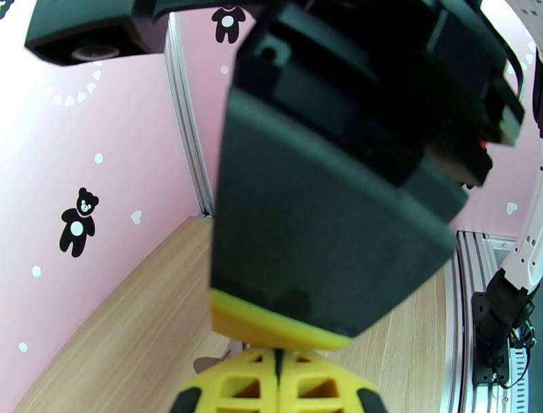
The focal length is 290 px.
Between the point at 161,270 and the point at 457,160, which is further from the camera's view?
the point at 161,270

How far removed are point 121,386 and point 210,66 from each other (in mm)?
746

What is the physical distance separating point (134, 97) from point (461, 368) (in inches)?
34.88

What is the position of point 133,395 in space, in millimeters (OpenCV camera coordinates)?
(-238, 301, 341)

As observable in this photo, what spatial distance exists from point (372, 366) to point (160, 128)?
73.1cm

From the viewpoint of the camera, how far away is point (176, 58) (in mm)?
659

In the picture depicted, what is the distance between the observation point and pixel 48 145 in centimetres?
40.8

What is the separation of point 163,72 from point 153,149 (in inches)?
8.86

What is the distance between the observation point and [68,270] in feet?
1.541

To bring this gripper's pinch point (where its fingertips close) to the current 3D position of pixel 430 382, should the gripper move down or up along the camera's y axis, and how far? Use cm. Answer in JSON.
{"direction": "down", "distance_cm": 19.8}

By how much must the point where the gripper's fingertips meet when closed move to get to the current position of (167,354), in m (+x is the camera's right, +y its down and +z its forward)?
(-0.195, 0.199, 0.331)

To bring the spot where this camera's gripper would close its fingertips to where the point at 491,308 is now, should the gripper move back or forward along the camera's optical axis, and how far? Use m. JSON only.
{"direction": "forward", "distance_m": 0.215}

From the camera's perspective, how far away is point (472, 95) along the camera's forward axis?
3.6 centimetres

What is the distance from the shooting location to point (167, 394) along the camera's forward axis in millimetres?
348

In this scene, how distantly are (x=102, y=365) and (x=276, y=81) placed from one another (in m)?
0.569

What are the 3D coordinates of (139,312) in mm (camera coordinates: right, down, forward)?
(-289, 208, 513)

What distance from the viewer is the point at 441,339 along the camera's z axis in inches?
14.36

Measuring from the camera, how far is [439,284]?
0.469m

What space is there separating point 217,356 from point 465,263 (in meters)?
0.522

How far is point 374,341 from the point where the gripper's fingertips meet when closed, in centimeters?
37.6

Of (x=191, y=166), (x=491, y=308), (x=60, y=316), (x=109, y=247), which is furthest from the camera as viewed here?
(x=191, y=166)

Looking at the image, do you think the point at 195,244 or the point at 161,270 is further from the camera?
the point at 195,244

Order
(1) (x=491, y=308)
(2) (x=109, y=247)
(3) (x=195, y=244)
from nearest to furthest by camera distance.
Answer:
(1) (x=491, y=308), (2) (x=109, y=247), (3) (x=195, y=244)

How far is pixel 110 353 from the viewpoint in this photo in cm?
41.6

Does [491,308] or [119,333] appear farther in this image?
[119,333]

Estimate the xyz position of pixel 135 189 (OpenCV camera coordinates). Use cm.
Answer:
(-35.6, -5.8, 64.5)

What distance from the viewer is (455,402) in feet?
0.886
